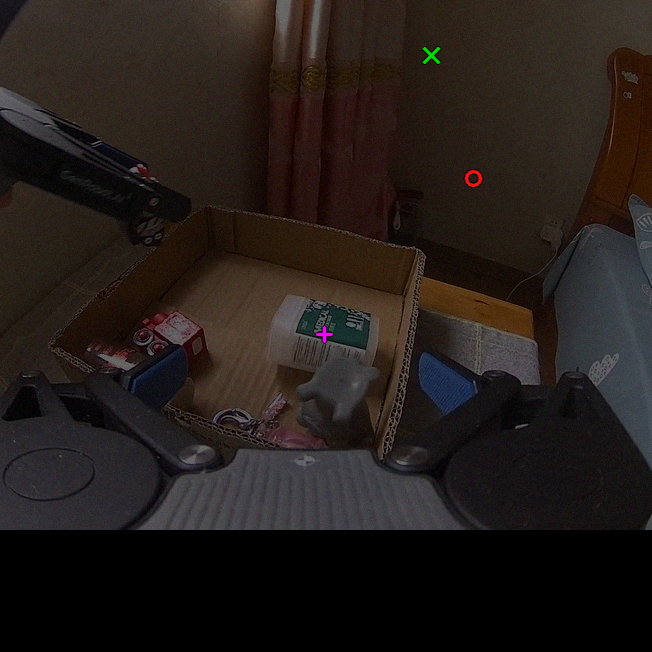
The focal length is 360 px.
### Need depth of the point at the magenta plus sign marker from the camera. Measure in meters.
0.275m

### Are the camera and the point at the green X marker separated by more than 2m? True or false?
false

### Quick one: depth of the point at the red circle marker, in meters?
1.243m

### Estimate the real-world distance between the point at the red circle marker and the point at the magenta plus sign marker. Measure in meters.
1.175m

